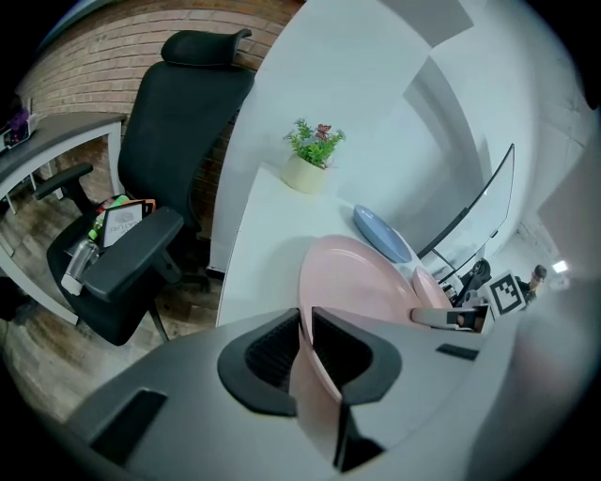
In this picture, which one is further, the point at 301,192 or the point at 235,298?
the point at 301,192

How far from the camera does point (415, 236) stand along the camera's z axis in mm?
1056

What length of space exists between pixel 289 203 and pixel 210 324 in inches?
30.79

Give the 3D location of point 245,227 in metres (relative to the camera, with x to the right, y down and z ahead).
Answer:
(-0.076, -0.017, 0.178)

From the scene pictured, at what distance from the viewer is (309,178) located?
355 mm

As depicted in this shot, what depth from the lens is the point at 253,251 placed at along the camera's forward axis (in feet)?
0.519

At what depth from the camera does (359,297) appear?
17.8 cm

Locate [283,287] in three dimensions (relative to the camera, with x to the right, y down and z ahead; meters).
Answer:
(-0.022, 0.050, 0.146)

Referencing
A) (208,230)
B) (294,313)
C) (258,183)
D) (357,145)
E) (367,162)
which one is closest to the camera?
(294,313)

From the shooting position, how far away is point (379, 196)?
735 millimetres

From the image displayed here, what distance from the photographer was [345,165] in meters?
0.461

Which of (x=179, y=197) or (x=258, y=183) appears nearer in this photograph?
(x=258, y=183)

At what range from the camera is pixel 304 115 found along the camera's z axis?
13.36 inches

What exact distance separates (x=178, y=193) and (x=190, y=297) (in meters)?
0.608

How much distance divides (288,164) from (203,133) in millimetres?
270

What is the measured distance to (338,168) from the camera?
465 mm

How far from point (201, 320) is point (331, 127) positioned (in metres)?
1.037

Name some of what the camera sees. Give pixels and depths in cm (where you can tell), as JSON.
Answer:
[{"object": "black office chair", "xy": [178, 102]}, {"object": "small potted plant", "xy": [309, 159], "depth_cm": 32.6}]
